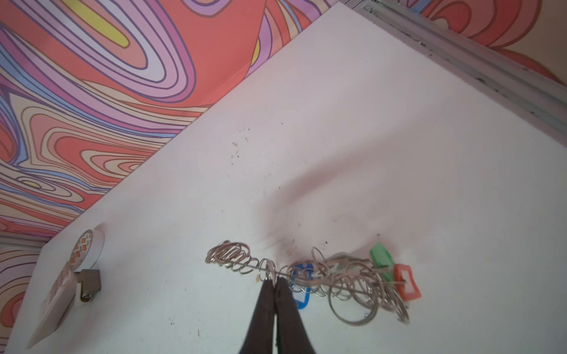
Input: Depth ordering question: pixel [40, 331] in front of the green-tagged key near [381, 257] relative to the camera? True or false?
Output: False.
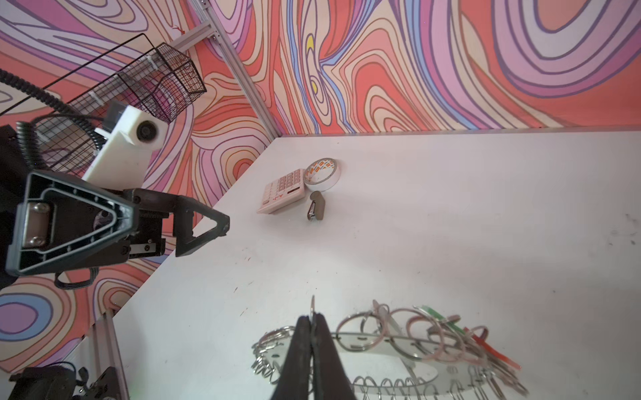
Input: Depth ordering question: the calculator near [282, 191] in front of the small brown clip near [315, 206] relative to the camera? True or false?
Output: False.
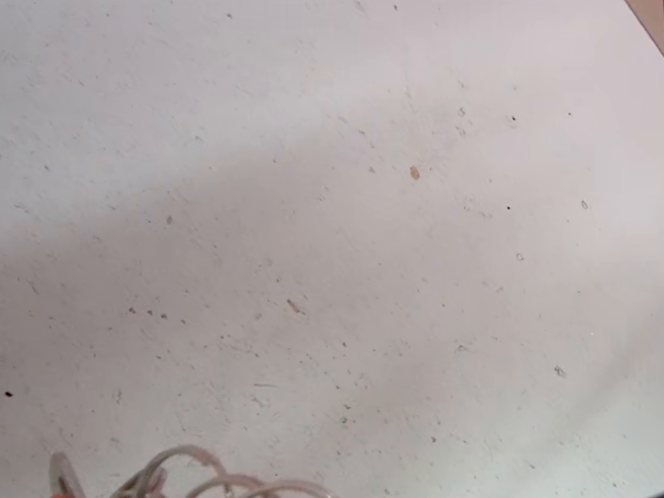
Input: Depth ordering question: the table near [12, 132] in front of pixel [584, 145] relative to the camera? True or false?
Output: True.
